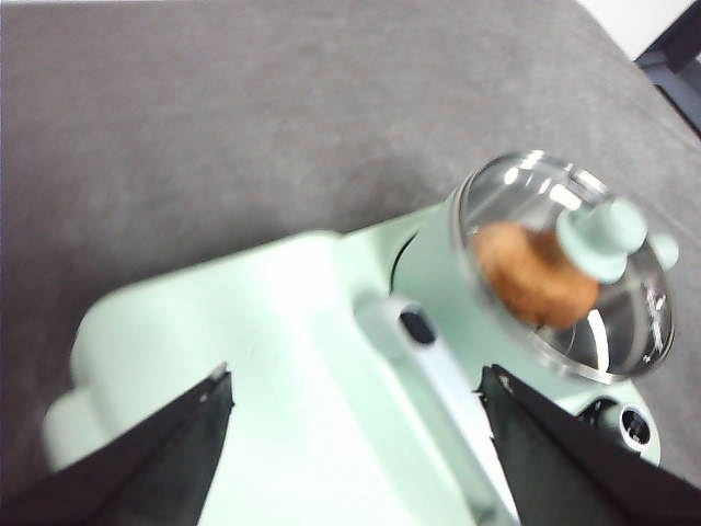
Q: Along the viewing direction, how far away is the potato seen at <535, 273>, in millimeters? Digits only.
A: 290
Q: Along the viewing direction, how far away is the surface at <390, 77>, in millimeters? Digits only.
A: 560
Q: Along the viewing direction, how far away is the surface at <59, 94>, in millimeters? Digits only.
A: 391
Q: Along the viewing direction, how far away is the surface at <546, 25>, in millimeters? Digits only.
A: 770
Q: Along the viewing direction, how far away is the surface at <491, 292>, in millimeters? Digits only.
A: 271
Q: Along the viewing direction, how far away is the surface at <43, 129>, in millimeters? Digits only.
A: 372
